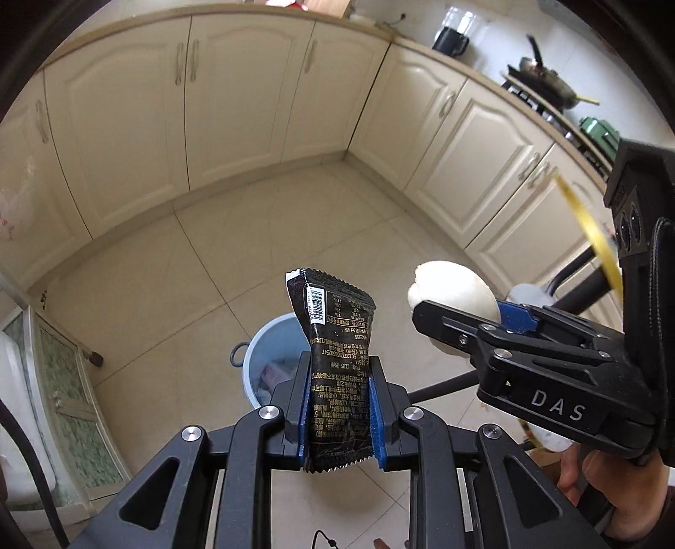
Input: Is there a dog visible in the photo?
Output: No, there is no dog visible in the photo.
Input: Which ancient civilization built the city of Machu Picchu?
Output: Machu Picchu was built by the Inca civilization.
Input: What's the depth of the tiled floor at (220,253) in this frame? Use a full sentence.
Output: Along the camera's viewing axis, the tiled floor at (220,253) is 33.9 inches out.
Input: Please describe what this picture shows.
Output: A gripper holds a black packet with gold printing above a light blue bin on a tiled floor, while a second gripper marked "DAS" holds a whitish object beside it, with cream cabinets in the background.
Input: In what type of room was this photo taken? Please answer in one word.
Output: Kitchen
